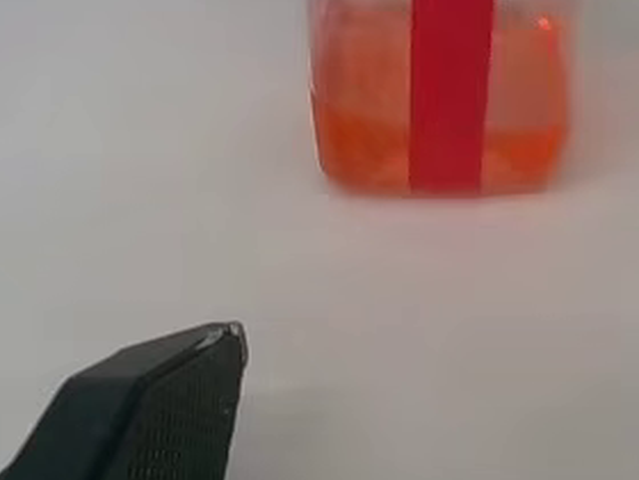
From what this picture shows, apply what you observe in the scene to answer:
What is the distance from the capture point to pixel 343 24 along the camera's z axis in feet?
0.444

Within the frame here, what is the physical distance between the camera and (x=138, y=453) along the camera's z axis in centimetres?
7.5

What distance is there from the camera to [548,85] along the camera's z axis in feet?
0.465

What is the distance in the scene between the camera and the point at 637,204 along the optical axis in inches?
5.65

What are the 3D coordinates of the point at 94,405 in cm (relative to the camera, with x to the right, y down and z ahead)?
(-1.8, 1.3, 7.7)

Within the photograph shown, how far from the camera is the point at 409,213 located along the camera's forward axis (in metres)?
0.149

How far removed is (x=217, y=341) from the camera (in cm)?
9.6

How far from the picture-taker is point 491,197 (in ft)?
0.491

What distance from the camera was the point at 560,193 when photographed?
149 mm

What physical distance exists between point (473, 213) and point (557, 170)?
0.061ft

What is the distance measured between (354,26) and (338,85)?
0.010m

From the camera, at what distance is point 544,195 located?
0.487 ft

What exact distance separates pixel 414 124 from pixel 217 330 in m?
0.057

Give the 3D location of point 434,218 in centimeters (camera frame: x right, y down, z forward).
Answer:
(1.9, -0.4, 14.7)

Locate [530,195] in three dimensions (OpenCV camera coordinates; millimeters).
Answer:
(35, -8, 149)
